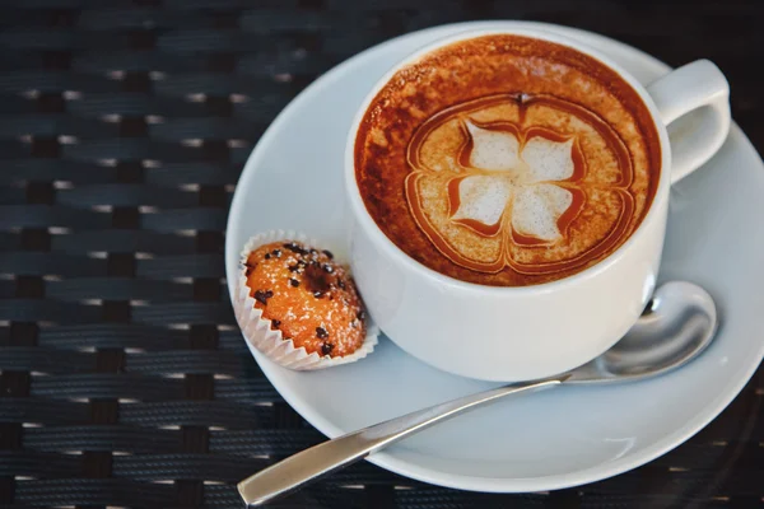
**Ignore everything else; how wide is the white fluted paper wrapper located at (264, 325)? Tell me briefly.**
3.9 cm

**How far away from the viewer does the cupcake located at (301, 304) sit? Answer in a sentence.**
It's roughly 38.8 cm from the lens.

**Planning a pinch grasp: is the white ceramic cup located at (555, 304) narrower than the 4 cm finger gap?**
no

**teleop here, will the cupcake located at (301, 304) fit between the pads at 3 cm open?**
no

